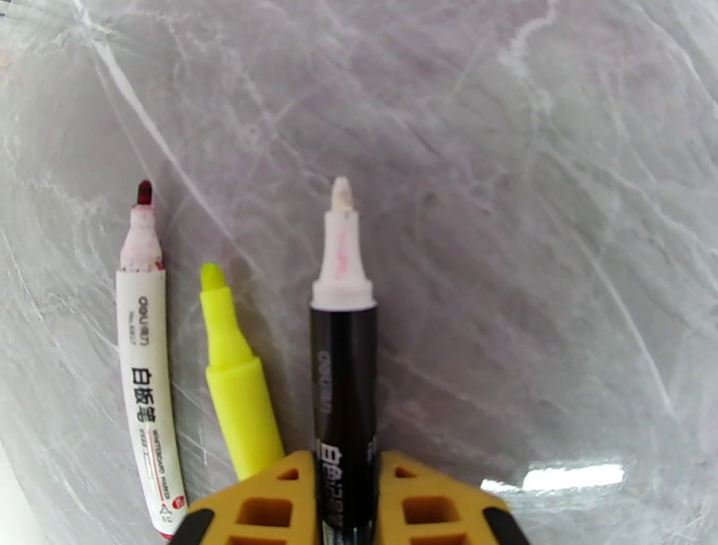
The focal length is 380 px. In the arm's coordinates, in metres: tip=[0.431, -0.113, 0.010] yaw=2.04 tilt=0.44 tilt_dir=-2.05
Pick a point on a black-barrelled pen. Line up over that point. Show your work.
Black-barrelled pen: pixel (344, 384)
Spot straight below the gripper: (360, 467)
Offset right in the image ≈ 0.000 m
Offset up in the image ≈ 0.030 m
Image right, in the arm's axes = (cos(yaw), sin(yaw)) = (cos(2.04), sin(2.04)) = (-0.452, 0.892)
Image up, in the arm's axes = (-sin(yaw), cos(yaw)) = (-0.892, -0.452)
Move = offset right × image right + offset up × image up = 0.000 × (-0.452, 0.892) + 0.030 × (-0.892, -0.452) = (-0.027, -0.014) m
Target = tip + move = (0.431, -0.113) + (-0.027, -0.014) = (0.404, -0.127) m
Length of the move = √((-0.027)² + (-0.014)²) = 0.030 m
Lined up to begin with (within 0.02 m)? 0.030 ≥ 0.02, so no
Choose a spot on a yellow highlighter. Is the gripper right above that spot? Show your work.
Yellow highlighter: pixel (235, 393)
Spot straight below the gripper: (360, 467)
Offset right in the image ≈ -0.031 m
Offset up in the image ≈ 0.020 m
Image right, in the arm's axes = (cos(yaw), sin(yaw)) = (cos(2.04), sin(2.04)) = (-0.452, 0.892)
Image up, in the arm's axes = (-sin(yaw), cos(yaw)) = (-0.892, -0.452)
Move = offset right × image right + offset up × image up = -0.031 × (-0.452, 0.892) + 0.020 × (-0.892, -0.452) = (-0.004, -0.037) m
Target = tip + move = (0.431, -0.113) + (-0.004, -0.037) = (0.427, -0.150) m
Length of the move = √((-0.004)² + (-0.037)²) = 0.037 m
Lined up (within 0.02 m)? 0.037 ≥ 0.02, so no
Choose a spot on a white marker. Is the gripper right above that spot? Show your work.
White marker: pixel (148, 393)
Spot straight below the gripper: (360, 467)
Offset right in the image ≈ -0.063 m
Offset up in the image ≈ 0.014 m
Image right, in the arm's axes = (cos(yaw), sin(yaw)) = (cos(2.04), sin(2.04)) = (-0.452, 0.892)
Image up, in the arm's axes = (-sin(yaw), cos(yaw)) = (-0.892, -0.452)
Move = offset right × image right + offset up × image up = -0.063 × (-0.452, 0.892) + 0.014 × (-0.892, -0.452) = (0.016, -0.063) m
Target = tip + move = (0.431, -0.113) + (0.016, -0.063) = (0.447, -0.176) m
Length of the move = √(0.016² + (-0.063)²) = 0.065 m
Lined up (within 0.02 m)? 0.065 ≥ 0.02, so no
